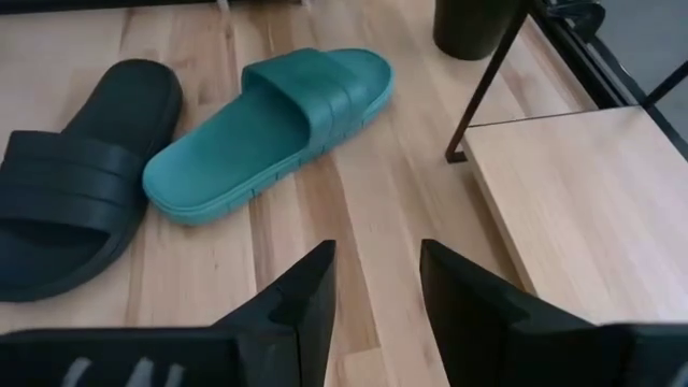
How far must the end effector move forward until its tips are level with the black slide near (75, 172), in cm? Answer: 14.4 cm
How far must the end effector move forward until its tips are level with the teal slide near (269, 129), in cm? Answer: 22.0 cm
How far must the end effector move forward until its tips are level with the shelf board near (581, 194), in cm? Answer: 17.3 cm
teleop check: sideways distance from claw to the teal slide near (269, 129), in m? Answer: Left by 0.085 m
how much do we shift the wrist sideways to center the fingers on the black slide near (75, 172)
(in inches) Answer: Left by 8.3 in
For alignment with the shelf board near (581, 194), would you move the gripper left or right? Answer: Right
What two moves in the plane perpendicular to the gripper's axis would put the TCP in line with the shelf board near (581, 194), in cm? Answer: Right by 17.8 cm and down by 4.4 cm
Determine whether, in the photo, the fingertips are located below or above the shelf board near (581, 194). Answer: Below
